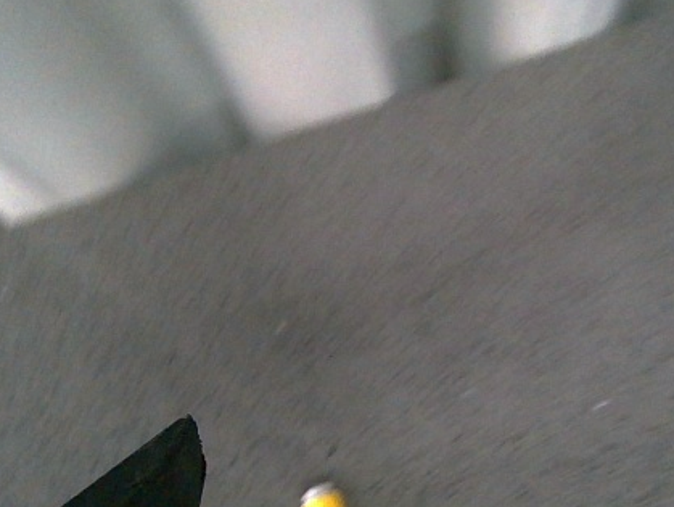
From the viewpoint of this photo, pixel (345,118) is 358 mm away.
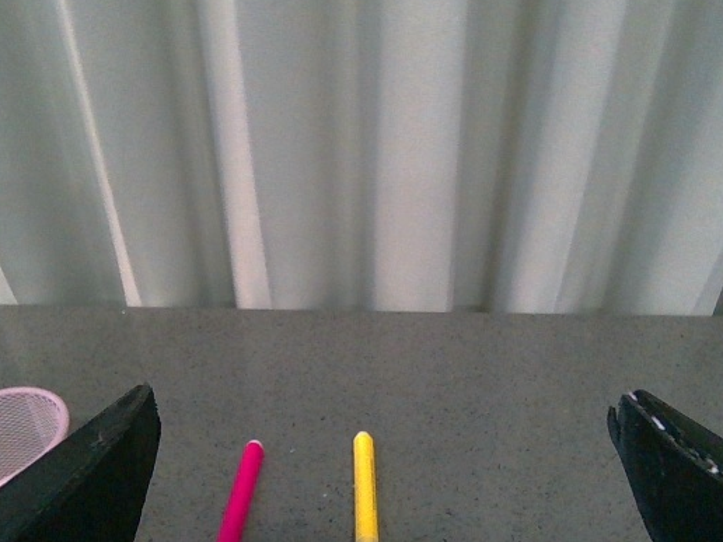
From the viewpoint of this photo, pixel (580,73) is 522 mm away.
